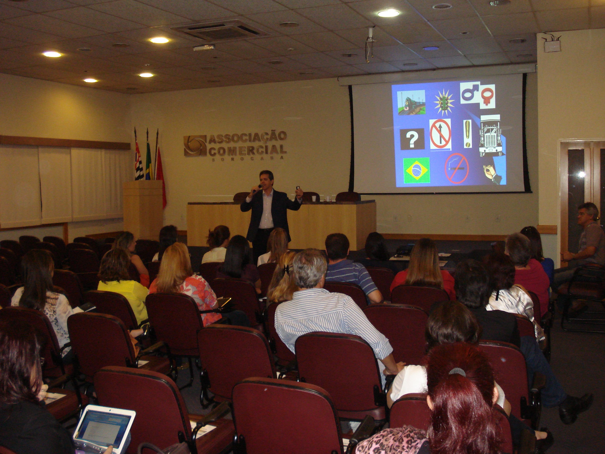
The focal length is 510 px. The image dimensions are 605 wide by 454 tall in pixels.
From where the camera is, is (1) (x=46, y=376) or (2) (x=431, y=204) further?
(2) (x=431, y=204)

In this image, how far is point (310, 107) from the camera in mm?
11648

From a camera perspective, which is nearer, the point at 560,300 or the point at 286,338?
the point at 286,338

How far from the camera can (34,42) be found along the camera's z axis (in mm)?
7750

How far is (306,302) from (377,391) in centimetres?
60

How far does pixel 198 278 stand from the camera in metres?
3.83

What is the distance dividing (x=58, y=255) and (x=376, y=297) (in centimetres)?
501

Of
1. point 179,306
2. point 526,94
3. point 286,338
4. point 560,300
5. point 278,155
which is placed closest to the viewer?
point 286,338

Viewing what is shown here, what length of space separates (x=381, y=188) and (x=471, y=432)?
33.8 ft

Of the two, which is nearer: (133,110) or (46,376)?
(46,376)

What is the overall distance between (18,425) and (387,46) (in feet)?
26.5

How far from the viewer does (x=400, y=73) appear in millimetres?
10703

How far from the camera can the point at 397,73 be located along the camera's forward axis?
35.2 feet

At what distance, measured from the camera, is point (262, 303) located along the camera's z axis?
449 cm

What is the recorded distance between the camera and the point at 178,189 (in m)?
13.2

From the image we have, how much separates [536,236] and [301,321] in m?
3.43

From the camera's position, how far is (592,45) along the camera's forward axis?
23.6ft

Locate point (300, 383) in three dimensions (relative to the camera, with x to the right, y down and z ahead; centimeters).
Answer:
(-1, 59, 190)

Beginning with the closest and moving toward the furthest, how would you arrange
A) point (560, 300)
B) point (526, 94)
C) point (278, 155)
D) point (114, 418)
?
point (114, 418) < point (560, 300) < point (526, 94) < point (278, 155)

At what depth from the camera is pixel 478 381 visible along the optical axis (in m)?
1.30

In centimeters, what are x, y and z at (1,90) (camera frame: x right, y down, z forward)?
(-597, -272, 1007)

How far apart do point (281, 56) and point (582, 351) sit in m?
6.76

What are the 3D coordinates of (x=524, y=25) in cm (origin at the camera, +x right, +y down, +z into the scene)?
(317, -288, 725)
